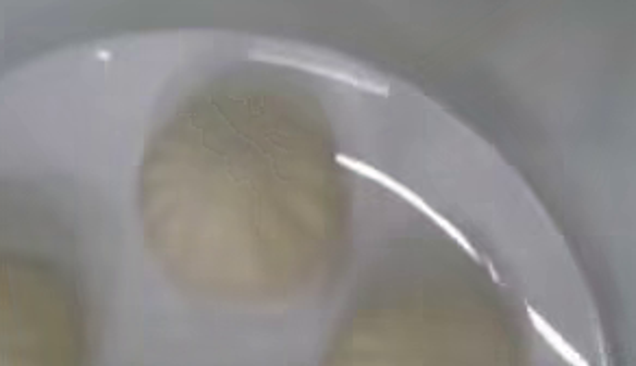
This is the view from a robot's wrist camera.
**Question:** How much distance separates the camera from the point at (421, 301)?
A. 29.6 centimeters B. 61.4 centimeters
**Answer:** A

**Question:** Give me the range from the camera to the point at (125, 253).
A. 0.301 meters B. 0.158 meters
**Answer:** A

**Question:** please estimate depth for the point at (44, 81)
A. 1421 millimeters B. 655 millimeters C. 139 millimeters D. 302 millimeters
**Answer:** D

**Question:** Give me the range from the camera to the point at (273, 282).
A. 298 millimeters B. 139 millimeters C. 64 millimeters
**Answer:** A

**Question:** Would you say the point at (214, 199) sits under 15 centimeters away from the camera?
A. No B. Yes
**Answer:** A

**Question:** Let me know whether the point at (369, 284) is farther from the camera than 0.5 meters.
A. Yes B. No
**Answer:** B

